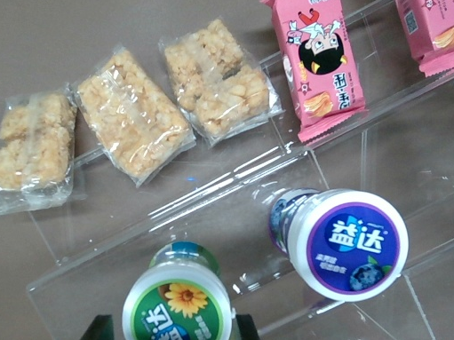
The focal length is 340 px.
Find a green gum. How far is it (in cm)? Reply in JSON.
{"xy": [176, 318], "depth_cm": 16.6}
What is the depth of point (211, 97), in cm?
27.6
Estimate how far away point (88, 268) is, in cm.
33.8
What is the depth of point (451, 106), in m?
0.320
